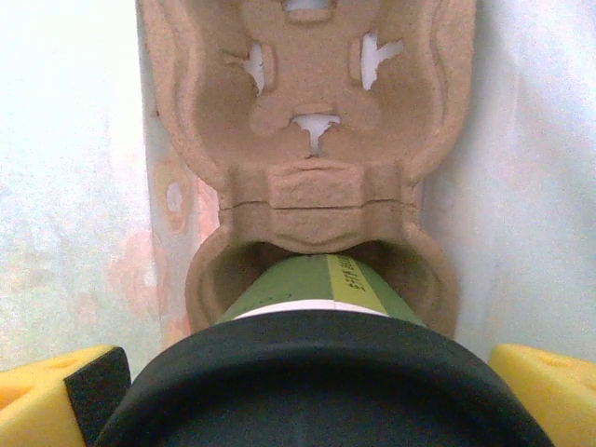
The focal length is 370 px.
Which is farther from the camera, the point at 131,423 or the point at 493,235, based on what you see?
the point at 493,235

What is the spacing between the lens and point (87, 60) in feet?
0.574

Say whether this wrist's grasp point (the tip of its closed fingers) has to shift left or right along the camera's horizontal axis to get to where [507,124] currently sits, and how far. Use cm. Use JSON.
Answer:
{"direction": "right", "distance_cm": 9.8}

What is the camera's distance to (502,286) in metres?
0.198

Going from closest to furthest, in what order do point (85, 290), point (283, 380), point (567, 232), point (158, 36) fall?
point (283, 380) → point (158, 36) → point (567, 232) → point (85, 290)

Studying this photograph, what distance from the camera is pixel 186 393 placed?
0.061 m

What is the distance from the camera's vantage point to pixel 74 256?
20.7cm

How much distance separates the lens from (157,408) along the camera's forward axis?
6.1 centimetres

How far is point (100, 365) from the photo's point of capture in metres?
0.082

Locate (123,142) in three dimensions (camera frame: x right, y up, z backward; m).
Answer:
(-0.090, 0.044, -0.186)

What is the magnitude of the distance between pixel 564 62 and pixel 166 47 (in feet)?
0.561

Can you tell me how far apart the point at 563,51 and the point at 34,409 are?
22.1 centimetres

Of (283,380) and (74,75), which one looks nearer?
(283,380)

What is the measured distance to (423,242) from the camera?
13.6cm

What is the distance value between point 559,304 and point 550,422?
0.157 metres

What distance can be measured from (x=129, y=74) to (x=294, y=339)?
169mm

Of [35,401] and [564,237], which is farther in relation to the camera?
[564,237]

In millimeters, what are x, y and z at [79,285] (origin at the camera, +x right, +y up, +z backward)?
(-127, -34, -209)

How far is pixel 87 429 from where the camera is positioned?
3.07 inches

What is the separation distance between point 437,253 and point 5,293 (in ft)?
0.802

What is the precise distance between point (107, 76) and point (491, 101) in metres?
0.185

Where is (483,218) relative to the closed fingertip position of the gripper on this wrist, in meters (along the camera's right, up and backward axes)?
(0.094, 0.039, -0.095)

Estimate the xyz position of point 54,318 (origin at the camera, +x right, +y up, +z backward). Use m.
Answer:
(-0.147, -0.055, -0.216)

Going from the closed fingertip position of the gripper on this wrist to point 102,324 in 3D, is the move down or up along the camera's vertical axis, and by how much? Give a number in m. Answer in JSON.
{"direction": "down", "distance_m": 0.023}

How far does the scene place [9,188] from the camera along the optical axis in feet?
0.651

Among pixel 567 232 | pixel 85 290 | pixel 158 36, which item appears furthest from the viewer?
pixel 85 290

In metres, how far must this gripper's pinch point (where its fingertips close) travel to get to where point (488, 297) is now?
0.148
